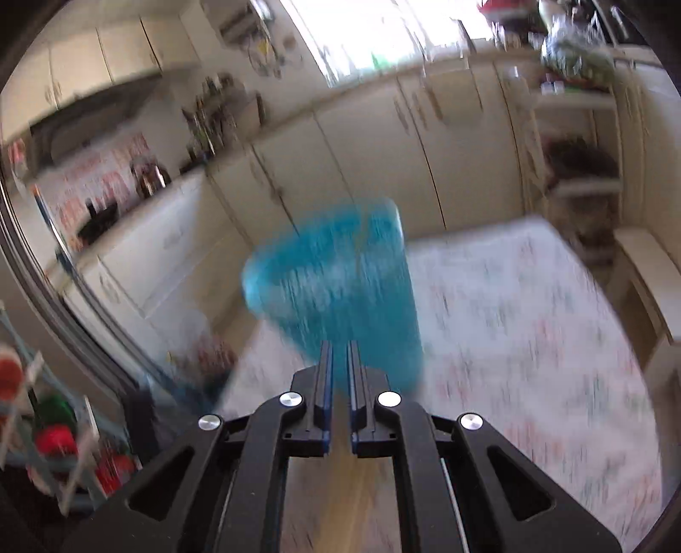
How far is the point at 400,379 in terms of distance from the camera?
0.231m

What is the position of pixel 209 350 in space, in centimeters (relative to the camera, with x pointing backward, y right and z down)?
(-93.1, -52.8, 26.3)

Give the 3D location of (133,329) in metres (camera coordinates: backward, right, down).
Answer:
(-0.857, -0.899, 0.193)

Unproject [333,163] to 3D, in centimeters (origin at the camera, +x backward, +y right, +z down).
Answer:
(-104.5, -3.5, -52.2)

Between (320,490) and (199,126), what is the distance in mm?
2087

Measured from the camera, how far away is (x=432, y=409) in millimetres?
212

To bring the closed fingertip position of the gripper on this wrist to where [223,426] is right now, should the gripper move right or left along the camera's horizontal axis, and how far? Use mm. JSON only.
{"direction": "left", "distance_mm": 36}

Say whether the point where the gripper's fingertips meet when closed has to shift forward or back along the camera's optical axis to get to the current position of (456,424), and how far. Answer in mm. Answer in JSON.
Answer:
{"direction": "back", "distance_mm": 65}

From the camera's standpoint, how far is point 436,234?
3.644 feet

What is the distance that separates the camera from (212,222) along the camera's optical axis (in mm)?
1309

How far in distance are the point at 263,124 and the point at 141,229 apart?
1.019 meters

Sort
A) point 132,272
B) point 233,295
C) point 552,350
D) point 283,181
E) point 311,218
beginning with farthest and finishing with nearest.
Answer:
point 233,295
point 311,218
point 283,181
point 132,272
point 552,350

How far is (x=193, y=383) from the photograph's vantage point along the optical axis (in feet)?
2.935

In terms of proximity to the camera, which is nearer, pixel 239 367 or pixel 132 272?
pixel 239 367

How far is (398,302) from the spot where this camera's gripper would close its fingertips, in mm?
76

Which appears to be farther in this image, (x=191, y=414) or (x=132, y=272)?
(x=132, y=272)

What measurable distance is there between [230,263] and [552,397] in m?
1.509

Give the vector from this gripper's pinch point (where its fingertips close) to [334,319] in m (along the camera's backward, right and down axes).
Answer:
(-0.045, -0.005, -0.013)

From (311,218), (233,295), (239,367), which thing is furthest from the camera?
(233,295)

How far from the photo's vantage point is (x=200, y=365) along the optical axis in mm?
924

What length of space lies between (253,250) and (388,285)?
59.83 inches

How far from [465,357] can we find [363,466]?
0.146 meters

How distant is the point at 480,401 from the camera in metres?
0.194

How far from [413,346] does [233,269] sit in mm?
1381

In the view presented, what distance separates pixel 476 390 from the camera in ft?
0.673

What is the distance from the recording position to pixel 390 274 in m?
0.172
